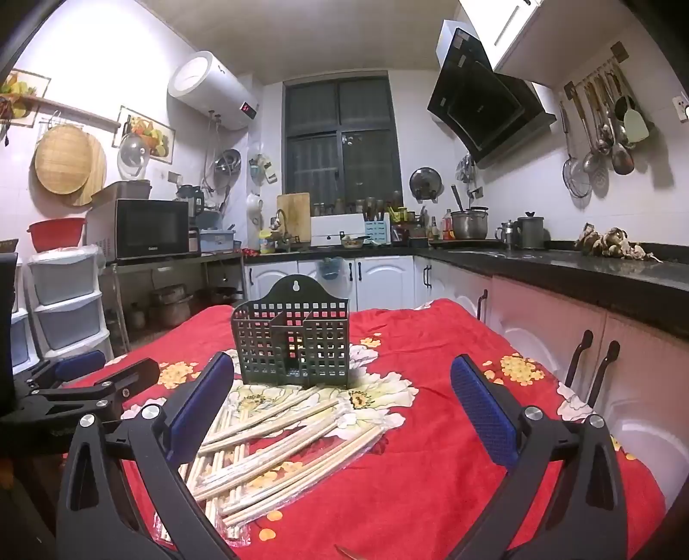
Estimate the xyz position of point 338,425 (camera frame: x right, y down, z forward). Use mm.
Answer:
(-5, 167, 277)

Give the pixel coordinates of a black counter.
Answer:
[581,272]

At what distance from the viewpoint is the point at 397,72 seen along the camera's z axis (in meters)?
2.098

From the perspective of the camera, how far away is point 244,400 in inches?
12.88

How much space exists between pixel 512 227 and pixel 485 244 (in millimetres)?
215

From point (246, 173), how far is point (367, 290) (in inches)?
58.05

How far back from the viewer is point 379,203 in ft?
7.606

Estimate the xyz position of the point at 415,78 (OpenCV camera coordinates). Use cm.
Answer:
(76.7, -213.0, 207.4)

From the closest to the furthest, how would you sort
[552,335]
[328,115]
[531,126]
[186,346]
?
[552,335] < [186,346] < [531,126] < [328,115]

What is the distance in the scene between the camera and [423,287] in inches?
59.96

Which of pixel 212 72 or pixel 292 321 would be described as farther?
pixel 212 72

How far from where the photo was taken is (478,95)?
3.243 ft

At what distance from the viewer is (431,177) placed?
214.2cm

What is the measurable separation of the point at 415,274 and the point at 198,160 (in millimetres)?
1918

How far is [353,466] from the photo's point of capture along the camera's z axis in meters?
0.207

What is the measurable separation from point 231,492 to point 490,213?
1.943 m

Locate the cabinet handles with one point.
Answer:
[602,369]

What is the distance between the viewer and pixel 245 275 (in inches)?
75.26

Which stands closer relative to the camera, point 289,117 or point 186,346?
point 186,346
